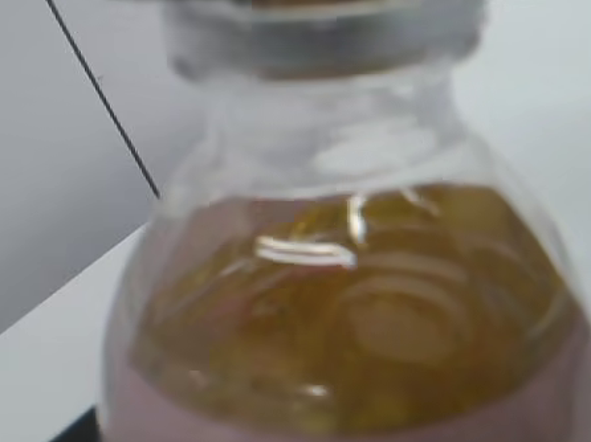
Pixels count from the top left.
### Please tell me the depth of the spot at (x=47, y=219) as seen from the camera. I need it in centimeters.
I'd say 54.3 cm.

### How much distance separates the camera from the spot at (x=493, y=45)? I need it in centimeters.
Its depth is about 53.9 cm.

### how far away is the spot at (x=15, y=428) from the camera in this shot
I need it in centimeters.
It's about 35.2 cm away.

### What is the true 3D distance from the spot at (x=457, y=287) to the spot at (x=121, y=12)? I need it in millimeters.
About 398 mm, straight-line.

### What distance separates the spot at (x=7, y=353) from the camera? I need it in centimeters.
That's 41.5 cm.

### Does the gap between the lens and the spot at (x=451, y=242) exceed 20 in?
No.

